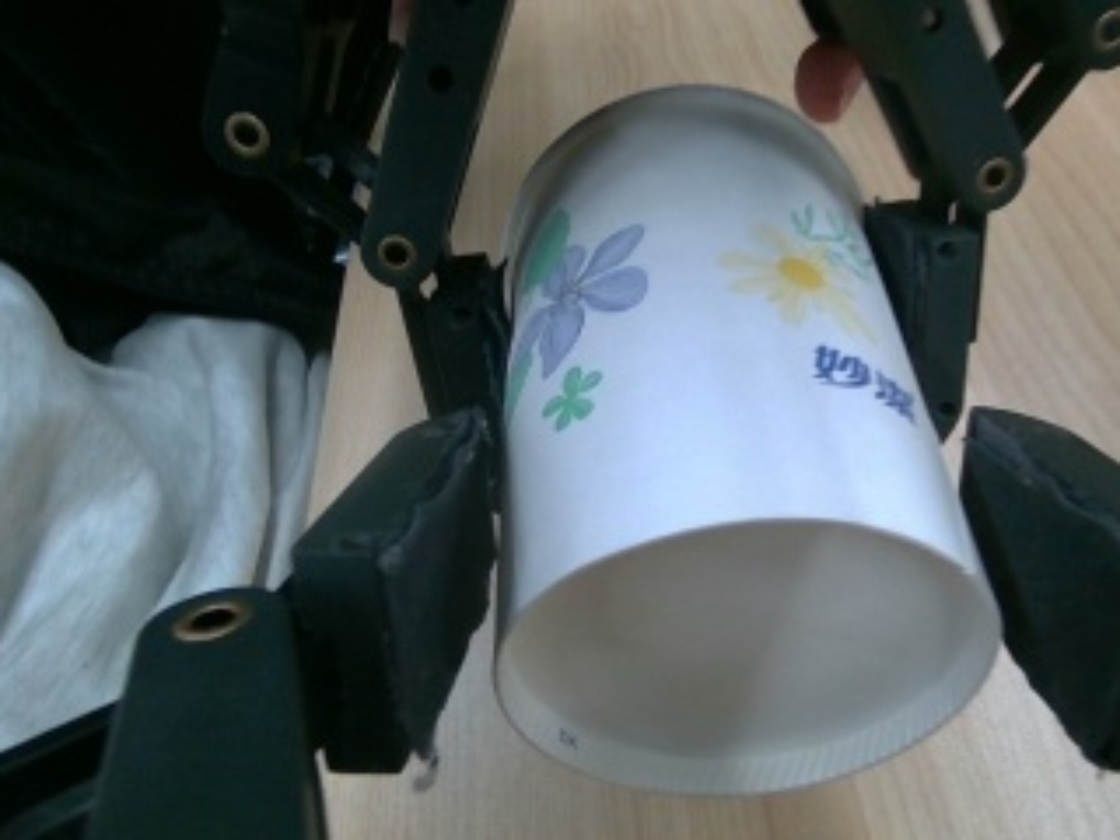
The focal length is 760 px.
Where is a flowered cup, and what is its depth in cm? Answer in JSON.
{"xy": [750, 621], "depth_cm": 6.8}
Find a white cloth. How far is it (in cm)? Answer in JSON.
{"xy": [117, 474], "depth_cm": 18.5}
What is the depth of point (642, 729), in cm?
7.7
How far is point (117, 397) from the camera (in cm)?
22.0
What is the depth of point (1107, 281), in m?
0.22
